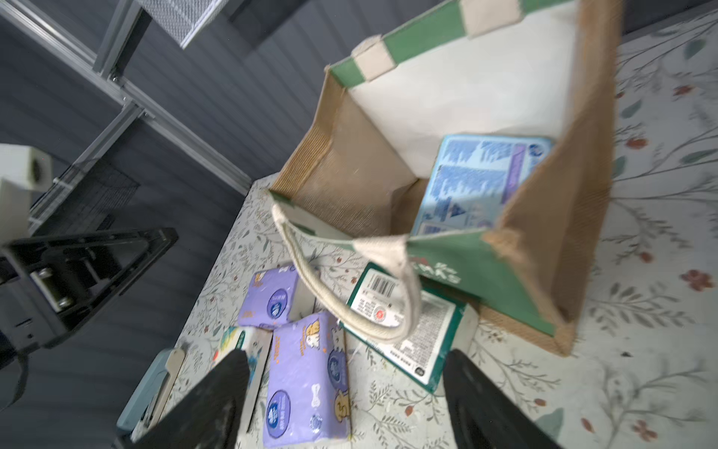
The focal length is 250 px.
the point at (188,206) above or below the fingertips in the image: above
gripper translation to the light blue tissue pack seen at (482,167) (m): right 0.126; up 0.023; forward 0.174
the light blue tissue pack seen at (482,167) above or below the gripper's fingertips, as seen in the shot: above
